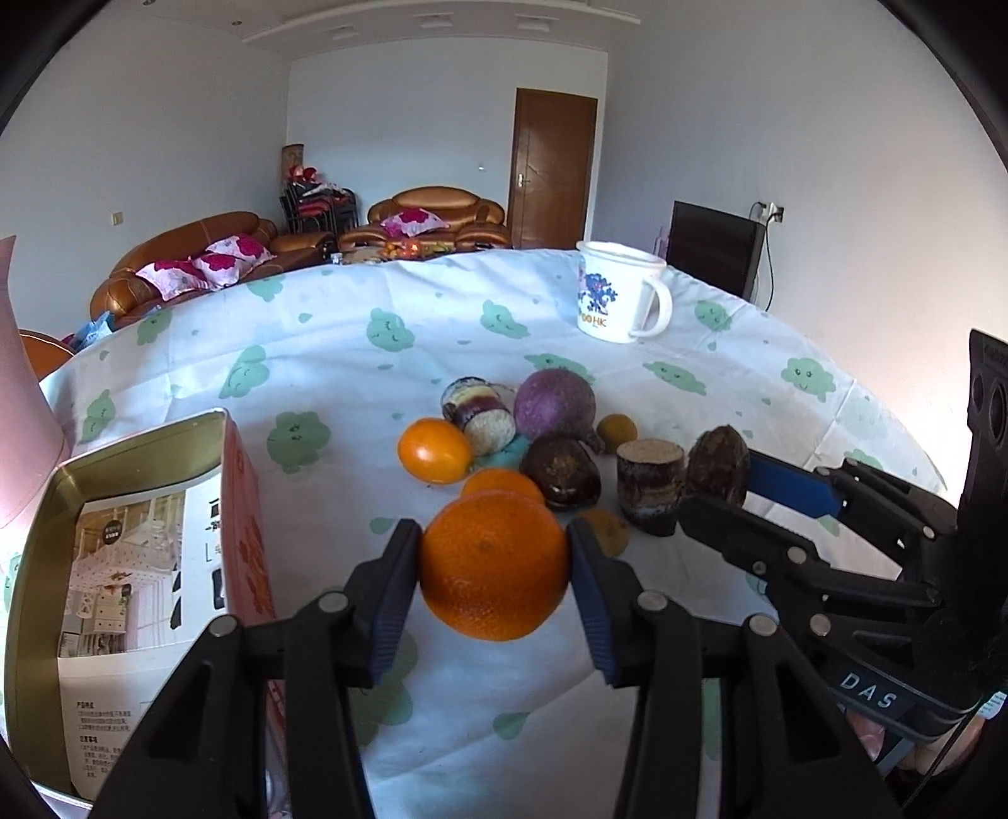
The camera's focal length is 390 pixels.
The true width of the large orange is 42 millimeters.
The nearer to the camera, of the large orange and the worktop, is the large orange.
